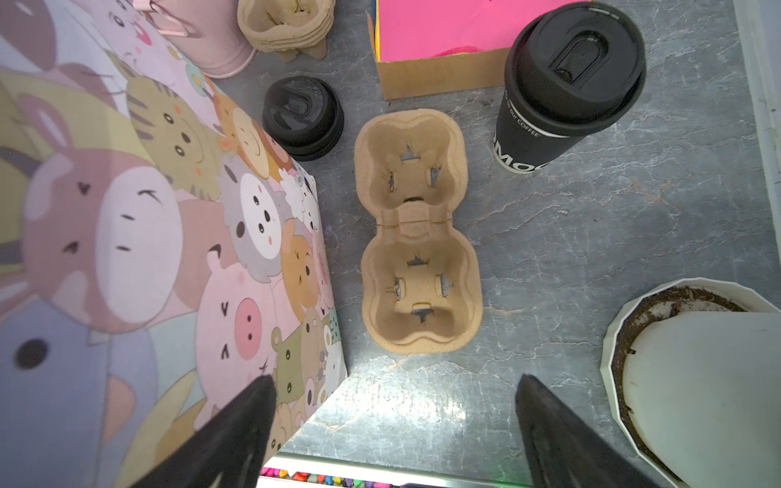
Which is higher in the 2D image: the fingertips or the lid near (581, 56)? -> The lid near (581, 56).
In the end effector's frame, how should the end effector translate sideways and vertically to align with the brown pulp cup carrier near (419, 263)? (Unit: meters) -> 0.026m to the right, 0.063m down.
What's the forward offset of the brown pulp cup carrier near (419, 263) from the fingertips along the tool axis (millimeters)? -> 184mm.
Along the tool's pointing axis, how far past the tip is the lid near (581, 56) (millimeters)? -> 149mm.
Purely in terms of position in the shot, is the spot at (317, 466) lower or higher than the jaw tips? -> Lower.
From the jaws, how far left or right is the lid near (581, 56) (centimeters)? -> 12.2cm to the right.
